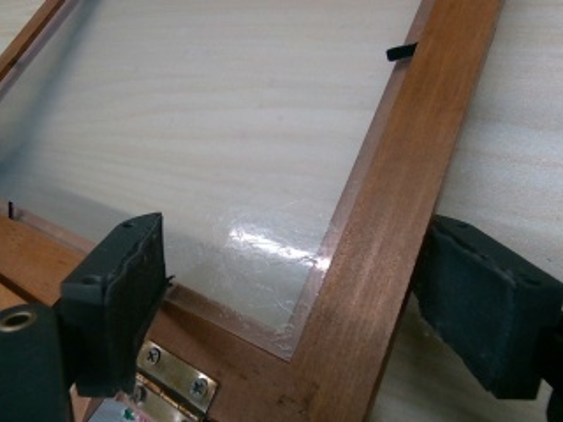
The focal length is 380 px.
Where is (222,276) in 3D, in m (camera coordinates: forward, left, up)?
(0.150, 0.023, -0.026)

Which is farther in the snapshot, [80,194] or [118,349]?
[80,194]

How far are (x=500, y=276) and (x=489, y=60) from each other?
98 millimetres

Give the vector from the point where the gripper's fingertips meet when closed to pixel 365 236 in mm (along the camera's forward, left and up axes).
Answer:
(-22, -19, 0)

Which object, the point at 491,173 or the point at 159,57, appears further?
the point at 159,57

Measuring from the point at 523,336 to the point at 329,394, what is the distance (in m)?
0.04

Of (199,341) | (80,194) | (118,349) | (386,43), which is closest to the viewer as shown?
(118,349)

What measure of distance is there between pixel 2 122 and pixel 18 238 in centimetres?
17.2

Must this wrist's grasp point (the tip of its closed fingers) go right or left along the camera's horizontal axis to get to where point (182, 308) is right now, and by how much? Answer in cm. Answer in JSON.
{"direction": "left", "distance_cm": 2.3}

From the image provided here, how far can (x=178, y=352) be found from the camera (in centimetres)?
9.2

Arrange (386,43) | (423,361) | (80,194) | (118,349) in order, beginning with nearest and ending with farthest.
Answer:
(118,349) → (423,361) → (386,43) → (80,194)

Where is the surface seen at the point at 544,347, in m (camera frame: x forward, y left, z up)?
(0.066, -0.044, -0.023)

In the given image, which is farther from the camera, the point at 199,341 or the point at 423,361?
the point at 423,361

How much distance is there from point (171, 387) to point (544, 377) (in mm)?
74

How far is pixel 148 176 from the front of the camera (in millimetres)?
181

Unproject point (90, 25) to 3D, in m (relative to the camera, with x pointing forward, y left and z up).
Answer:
(0.243, 0.126, 0.123)

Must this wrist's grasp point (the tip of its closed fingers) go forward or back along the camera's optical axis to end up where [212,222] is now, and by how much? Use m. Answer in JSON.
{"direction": "forward", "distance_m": 0.046}

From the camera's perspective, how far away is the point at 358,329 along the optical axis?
0.08 metres

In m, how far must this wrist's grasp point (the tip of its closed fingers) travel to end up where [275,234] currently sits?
0.03

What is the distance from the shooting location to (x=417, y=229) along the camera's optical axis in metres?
0.09

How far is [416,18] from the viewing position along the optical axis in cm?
14.3

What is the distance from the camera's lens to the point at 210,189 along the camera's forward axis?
0.539 ft

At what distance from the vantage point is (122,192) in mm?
185

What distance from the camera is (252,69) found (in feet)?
0.57

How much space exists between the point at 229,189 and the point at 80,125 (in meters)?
0.12

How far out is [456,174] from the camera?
12.8 cm

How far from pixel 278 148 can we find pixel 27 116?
0.628 ft
